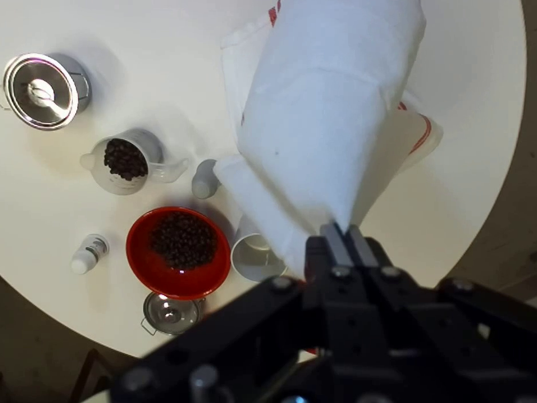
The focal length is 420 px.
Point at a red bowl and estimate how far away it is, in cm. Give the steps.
Position in the image: (185, 285)
Edges: (178, 207), (178, 299)
Size in the image = 299 - 207 = 92 px
Real size ≈ 14.3 cm
Distance from the camera = focal length × real size / size in the image = 420 × 14.3 / 92 = 65.3 cm
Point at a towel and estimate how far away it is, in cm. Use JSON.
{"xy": [328, 139], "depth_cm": 16.8}
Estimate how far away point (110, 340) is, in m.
0.793
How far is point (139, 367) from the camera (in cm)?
8.9
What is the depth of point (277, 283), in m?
0.119
